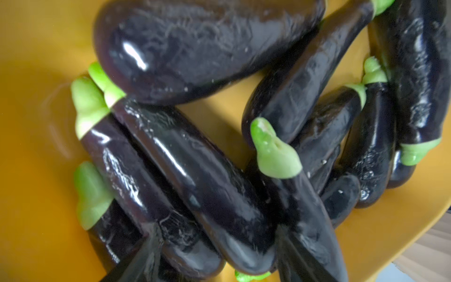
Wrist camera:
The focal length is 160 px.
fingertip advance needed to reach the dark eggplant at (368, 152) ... 81 mm.
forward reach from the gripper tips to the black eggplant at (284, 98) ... 43 mm.
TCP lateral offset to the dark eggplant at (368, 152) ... Right 155 mm.
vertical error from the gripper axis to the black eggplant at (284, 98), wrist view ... Up 66 mm.
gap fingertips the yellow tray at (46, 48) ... 139 mm.
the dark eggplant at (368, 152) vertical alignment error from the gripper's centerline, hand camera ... Up 7 mm.
